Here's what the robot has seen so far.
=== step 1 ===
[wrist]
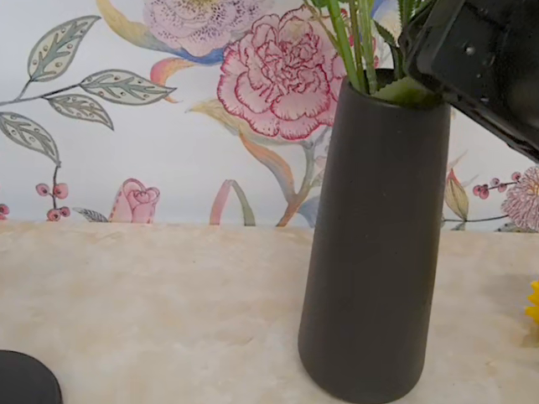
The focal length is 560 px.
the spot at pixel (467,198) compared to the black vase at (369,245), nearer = The black vase at (369,245)
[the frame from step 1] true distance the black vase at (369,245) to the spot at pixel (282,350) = 5.6 inches
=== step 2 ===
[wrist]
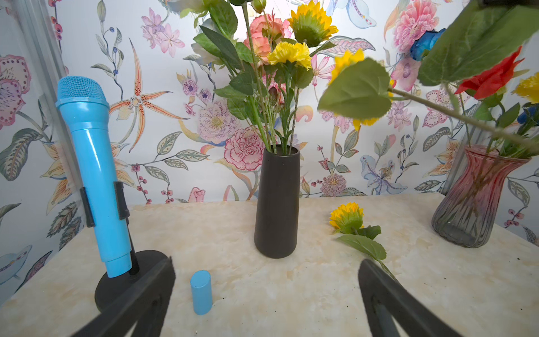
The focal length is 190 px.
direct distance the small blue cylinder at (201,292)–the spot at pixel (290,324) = 5.7 inches
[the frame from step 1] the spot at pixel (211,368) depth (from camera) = 17.4 inches
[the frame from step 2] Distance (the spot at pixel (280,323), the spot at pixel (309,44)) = 18.7 inches
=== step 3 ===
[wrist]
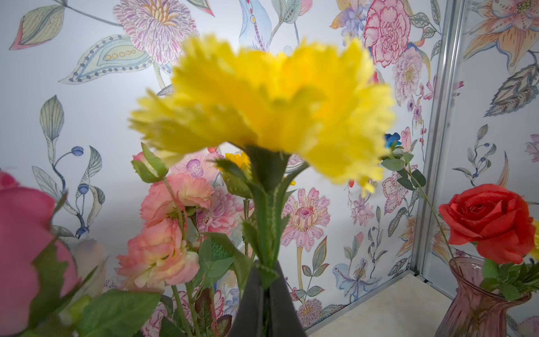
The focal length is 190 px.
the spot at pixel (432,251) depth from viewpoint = 25.2 inches
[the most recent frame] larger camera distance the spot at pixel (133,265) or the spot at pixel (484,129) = The spot at pixel (484,129)
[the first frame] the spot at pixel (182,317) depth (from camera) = 19.1 inches
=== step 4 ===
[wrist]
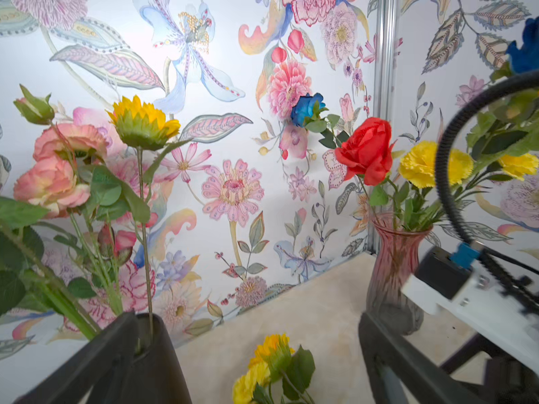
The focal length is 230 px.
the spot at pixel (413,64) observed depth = 24.3 inches
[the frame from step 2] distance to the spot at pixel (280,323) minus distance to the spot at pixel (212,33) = 1.8 inches
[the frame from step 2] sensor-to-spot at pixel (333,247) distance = 17.1 inches
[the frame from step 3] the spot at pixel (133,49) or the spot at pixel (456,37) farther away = The spot at pixel (456,37)
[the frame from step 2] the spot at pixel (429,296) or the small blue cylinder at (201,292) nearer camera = The small blue cylinder at (201,292)
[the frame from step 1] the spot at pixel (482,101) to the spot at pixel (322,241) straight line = 6.7 inches
